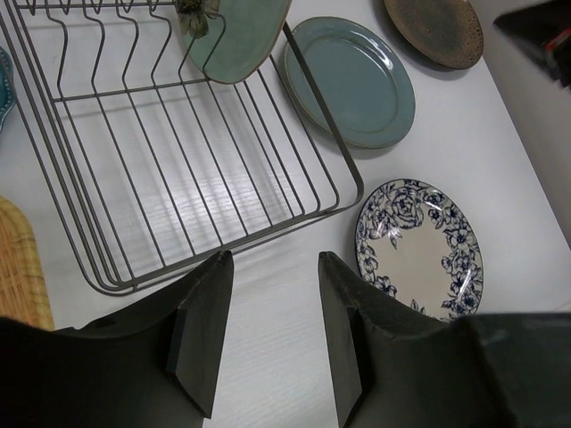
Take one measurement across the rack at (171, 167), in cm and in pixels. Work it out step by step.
Actual size ≈ 31.8 cm
Edge pixels: (39, 158), (303, 57)
Size in pixels = √((303 - 39)² + (158 - 57)²) = 283 px
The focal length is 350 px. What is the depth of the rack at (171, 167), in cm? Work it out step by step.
Depth = focal length · actual size / size in pixels = 350 · 31.8 / 283 = 39.3 cm
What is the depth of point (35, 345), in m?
0.038
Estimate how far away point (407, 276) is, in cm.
45.7
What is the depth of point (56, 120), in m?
0.349
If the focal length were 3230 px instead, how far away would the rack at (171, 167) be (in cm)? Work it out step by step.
Depth = focal length · actual size / size in pixels = 3230 · 31.8 / 283 = 362.9 cm
